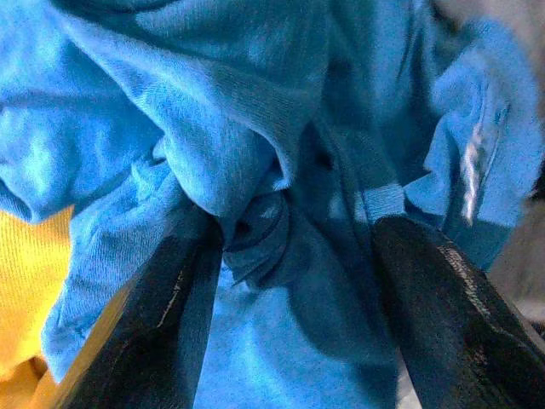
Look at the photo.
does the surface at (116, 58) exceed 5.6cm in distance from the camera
yes

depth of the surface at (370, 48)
11.7cm

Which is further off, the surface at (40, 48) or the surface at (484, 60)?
the surface at (484, 60)

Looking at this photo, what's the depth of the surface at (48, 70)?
8.1cm

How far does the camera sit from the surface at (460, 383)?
6.1cm

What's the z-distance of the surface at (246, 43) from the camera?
8.0cm

